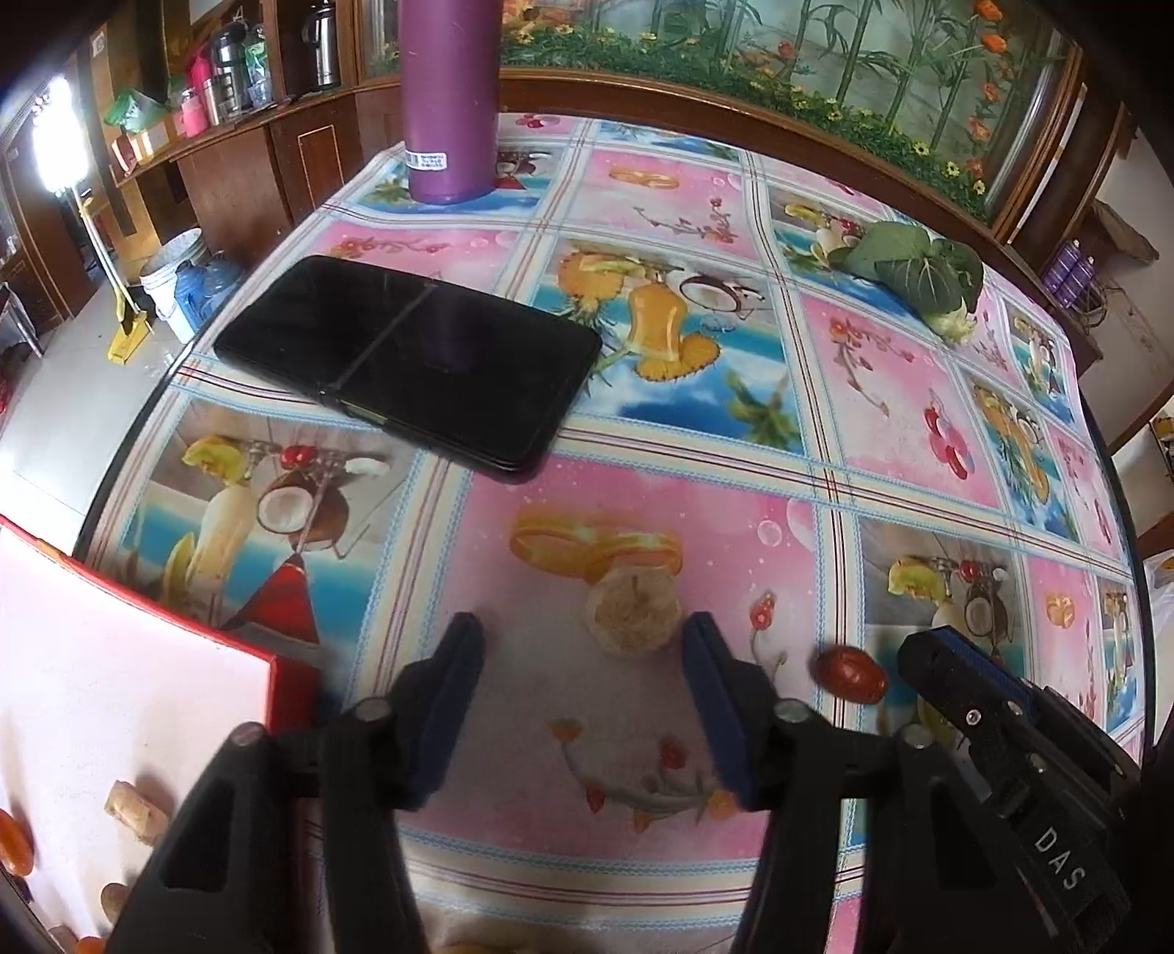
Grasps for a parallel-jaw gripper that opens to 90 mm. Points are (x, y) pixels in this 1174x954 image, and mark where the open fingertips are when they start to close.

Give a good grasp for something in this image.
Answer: [[621, 549], [663, 686]]

